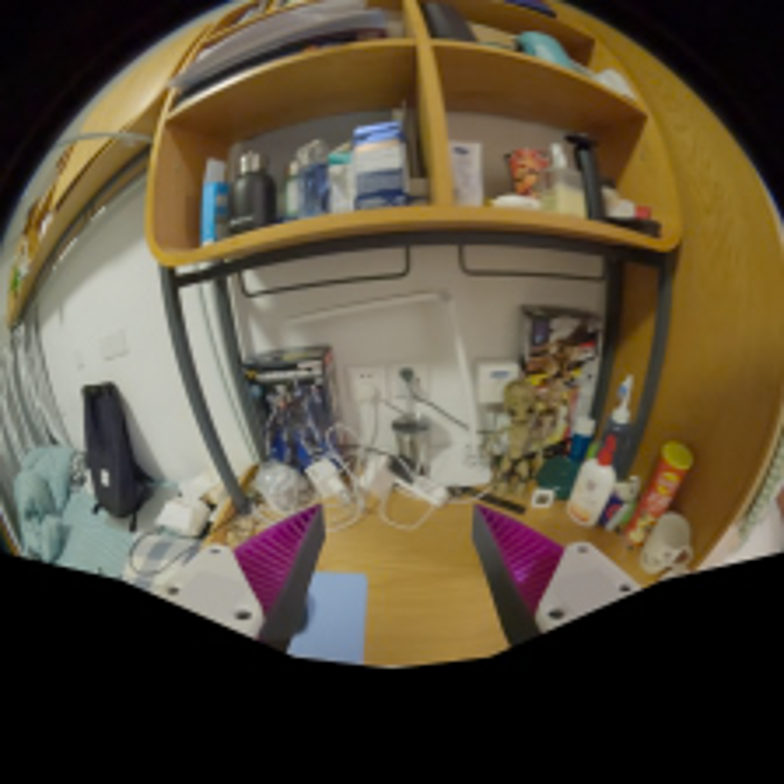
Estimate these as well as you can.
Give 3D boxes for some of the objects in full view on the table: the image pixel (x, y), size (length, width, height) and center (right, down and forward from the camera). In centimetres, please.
white bottle: [593, 488]; [8.7, 2.9, 18.7]; [37.5, 18.2, 46.0] cm
white power strip: [421, 488]; [10.0, 3.7, 4.1]; [7.0, 21.5, 62.0] cm

